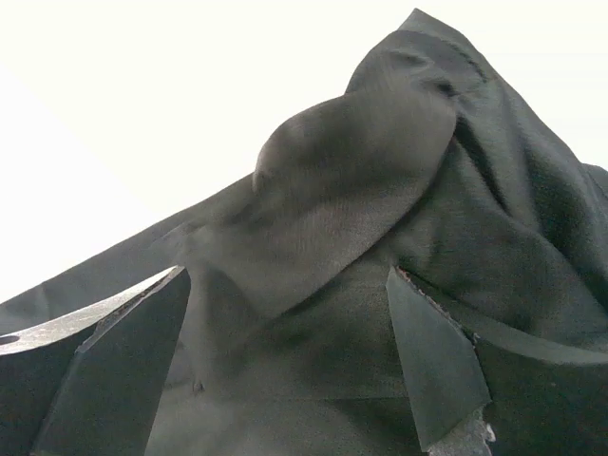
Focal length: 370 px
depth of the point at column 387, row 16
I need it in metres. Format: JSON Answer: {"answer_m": 0.150}
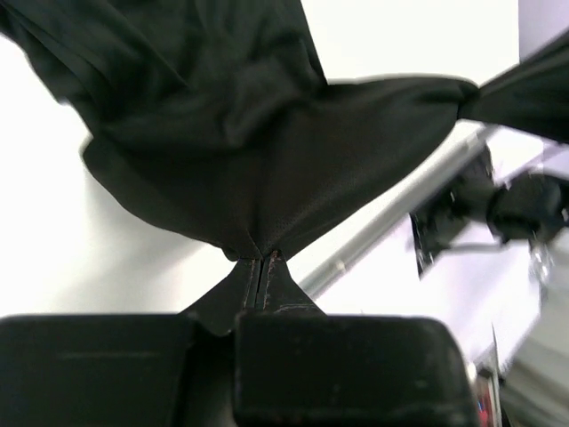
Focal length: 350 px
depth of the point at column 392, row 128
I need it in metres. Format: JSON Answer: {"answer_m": 0.231}
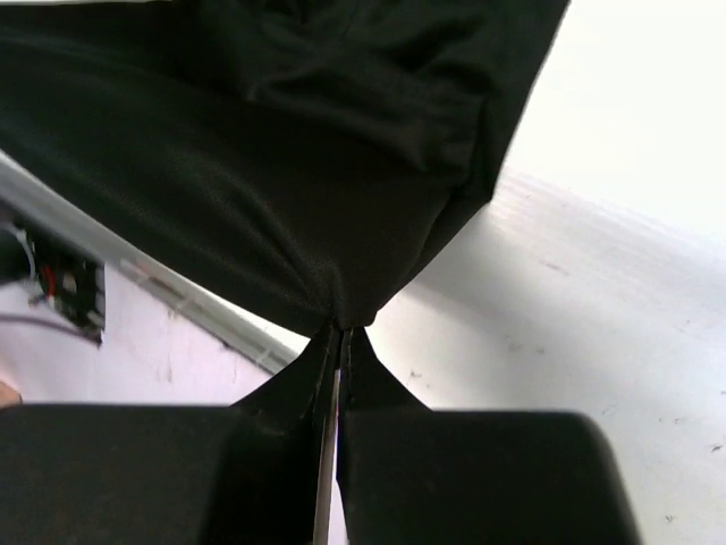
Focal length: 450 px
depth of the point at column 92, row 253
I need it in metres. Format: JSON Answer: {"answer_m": 0.441}
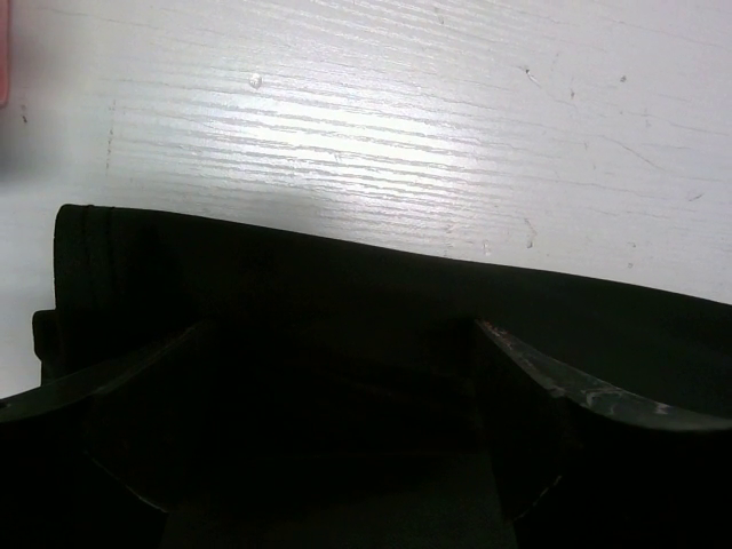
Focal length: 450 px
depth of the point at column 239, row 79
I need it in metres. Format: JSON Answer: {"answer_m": 0.142}
